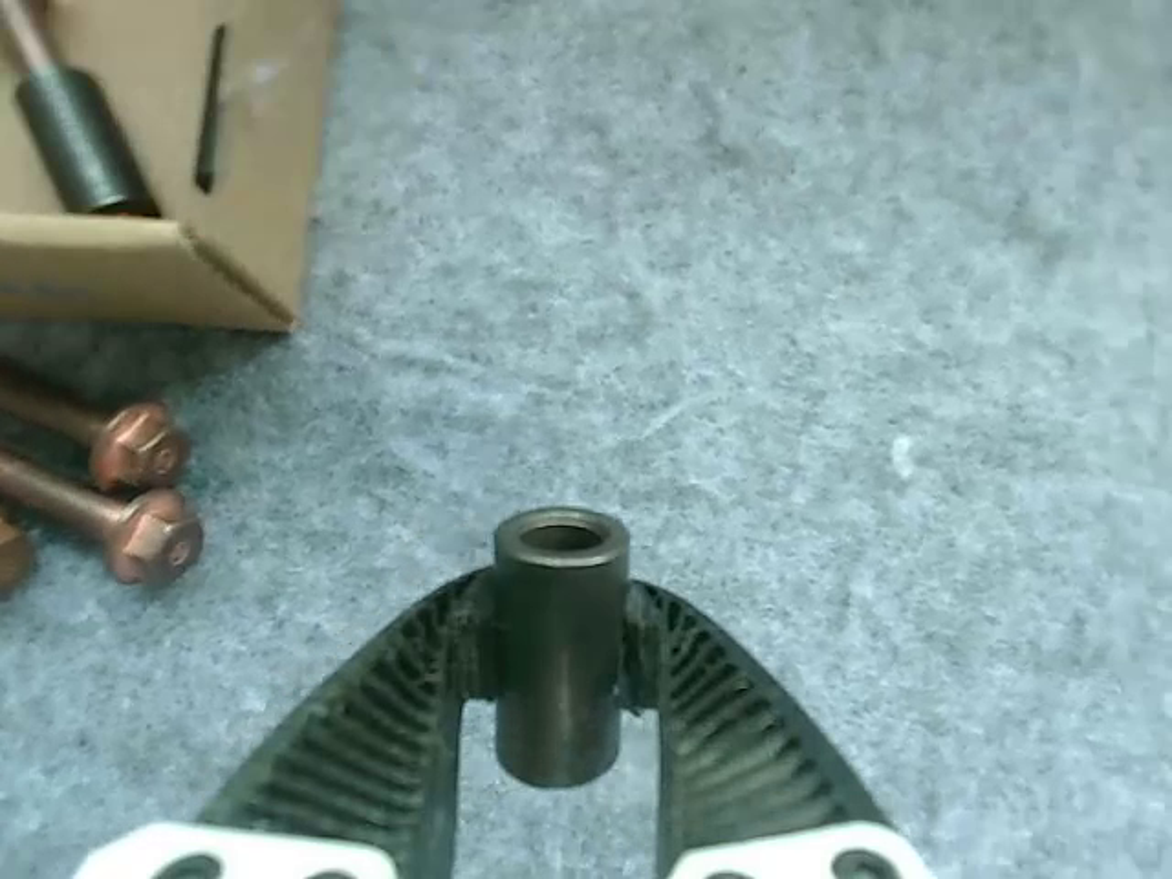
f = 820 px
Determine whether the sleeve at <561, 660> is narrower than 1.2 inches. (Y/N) Y.
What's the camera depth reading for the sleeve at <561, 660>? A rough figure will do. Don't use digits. Four inches.
